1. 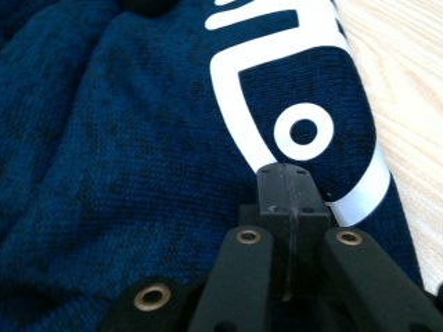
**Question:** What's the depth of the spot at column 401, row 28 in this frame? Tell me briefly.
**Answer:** Maybe 16.5 cm.

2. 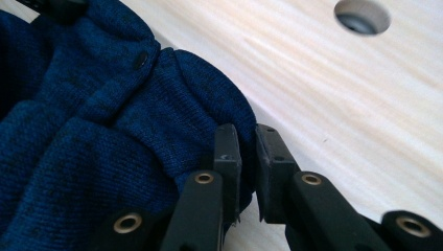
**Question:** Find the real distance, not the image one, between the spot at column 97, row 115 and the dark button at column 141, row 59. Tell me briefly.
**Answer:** Roughly 4.0 cm in a straight line.

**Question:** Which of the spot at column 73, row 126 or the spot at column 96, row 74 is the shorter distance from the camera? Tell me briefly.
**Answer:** It looks like the spot at column 73, row 126 is nearer.

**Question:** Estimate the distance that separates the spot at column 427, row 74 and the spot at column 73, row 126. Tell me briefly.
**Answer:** It's about 24.4 cm.

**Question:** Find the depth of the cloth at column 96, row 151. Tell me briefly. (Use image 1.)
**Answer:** That's 12.2 cm.

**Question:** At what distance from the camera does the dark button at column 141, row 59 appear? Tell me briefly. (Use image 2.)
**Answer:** About 12.4 cm.

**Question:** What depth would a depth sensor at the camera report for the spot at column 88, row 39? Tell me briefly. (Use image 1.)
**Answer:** It's 18.3 cm away.

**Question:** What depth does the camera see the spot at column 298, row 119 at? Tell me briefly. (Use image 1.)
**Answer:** Approximately 12.2 cm.

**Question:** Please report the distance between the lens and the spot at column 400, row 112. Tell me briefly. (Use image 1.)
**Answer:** About 13.7 cm.

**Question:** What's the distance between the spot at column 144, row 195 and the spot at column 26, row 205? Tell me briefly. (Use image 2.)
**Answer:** approx 3.7 cm

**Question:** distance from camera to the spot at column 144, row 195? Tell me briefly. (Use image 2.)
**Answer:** About 8.9 cm.

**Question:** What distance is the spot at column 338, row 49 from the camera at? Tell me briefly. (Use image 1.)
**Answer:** The camera is 13.5 cm from the spot at column 338, row 49.

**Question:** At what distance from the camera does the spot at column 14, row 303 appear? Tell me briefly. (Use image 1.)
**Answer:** It's about 9.6 cm away.

